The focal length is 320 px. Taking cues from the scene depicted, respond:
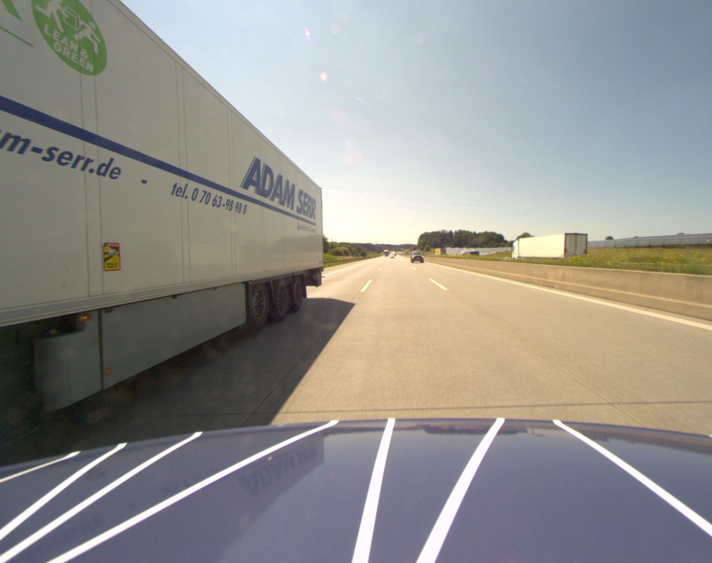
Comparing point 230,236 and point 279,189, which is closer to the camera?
point 230,236

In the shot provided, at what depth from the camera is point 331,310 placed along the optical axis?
32.4ft

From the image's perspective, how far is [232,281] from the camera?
17.7 feet

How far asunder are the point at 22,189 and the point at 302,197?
7.21 m

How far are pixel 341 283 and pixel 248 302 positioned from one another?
41.1ft

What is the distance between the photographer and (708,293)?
588cm

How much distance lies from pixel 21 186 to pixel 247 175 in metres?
3.67

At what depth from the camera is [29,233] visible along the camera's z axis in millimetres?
2520

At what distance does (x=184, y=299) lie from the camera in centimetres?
423

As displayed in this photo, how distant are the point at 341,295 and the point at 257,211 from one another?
7.39 metres

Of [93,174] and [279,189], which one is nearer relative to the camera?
[93,174]

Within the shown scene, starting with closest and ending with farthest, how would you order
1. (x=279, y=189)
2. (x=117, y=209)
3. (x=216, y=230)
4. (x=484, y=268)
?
(x=117, y=209) → (x=216, y=230) → (x=279, y=189) → (x=484, y=268)

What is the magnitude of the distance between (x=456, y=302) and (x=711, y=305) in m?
5.93

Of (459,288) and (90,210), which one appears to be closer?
(90,210)

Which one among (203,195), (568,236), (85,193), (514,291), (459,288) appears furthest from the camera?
(568,236)

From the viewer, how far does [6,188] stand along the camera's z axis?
239 cm

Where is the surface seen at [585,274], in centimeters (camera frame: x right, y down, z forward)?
(772, -21, 1004)

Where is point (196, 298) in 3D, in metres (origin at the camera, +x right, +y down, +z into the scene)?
(-2.05, 0.20, 4.49)

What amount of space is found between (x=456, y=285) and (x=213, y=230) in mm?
12815

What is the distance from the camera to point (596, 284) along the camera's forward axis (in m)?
9.48

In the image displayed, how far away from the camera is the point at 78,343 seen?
3379 mm

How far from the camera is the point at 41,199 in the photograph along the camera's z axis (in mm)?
2589

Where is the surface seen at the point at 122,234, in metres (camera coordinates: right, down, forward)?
(-2.18, -0.45, 3.29)
